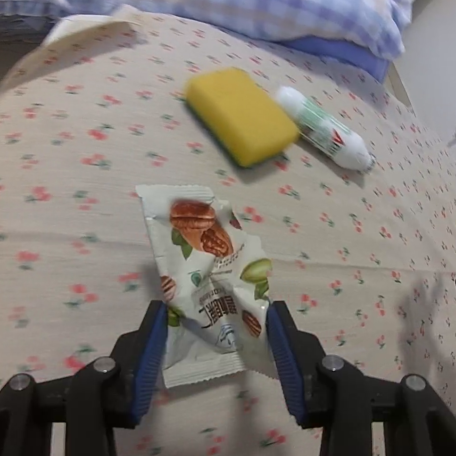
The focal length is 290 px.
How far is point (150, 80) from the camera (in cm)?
23.3
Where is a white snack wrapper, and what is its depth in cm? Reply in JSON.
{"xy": [214, 269], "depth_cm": 12.8}
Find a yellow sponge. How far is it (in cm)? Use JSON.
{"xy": [253, 128], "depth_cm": 20.3}
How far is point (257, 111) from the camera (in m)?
0.212
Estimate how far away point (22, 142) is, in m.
0.179
